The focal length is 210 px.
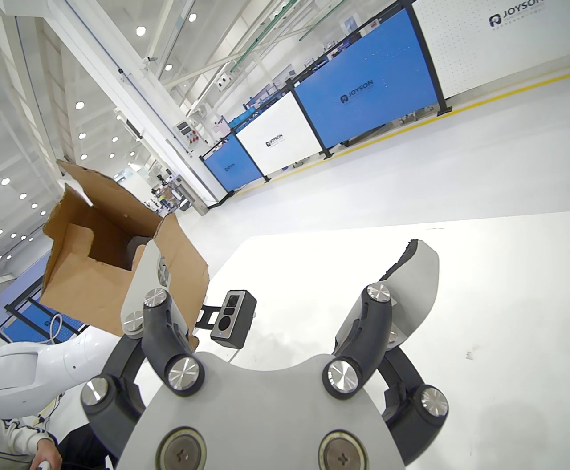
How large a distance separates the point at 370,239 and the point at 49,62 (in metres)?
5.112

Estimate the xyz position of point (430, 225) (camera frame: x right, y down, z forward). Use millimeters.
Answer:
(304, -10, 384)

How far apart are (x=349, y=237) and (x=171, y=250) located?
43.3cm

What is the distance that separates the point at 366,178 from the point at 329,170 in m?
0.807

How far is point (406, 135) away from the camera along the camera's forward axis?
220.6 cm

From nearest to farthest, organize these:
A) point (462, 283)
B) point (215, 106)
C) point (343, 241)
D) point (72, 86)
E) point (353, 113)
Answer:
point (462, 283)
point (343, 241)
point (353, 113)
point (72, 86)
point (215, 106)

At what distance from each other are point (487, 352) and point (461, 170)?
5.455ft

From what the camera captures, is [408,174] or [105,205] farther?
[408,174]

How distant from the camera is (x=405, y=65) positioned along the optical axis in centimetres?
189.9

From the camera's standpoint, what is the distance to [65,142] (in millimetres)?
4304

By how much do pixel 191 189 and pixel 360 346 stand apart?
469.0 centimetres

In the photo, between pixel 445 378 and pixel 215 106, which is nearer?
pixel 445 378

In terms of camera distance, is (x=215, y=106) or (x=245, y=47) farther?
(x=215, y=106)

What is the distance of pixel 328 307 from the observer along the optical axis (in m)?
0.392

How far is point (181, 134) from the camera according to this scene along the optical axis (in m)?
3.698

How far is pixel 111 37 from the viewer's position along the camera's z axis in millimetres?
2699

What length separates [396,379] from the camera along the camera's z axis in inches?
3.00

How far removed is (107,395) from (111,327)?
96 millimetres

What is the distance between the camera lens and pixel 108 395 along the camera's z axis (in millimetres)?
64

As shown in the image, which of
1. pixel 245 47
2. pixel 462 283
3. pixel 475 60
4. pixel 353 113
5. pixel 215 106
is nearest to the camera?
pixel 462 283

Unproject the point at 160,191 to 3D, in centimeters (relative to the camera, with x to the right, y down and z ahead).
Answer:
(-248.3, -87.9, 479.8)

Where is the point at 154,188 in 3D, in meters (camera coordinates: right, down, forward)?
(-2.608, -0.939, 4.788)

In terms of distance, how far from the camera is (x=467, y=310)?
25.1 cm
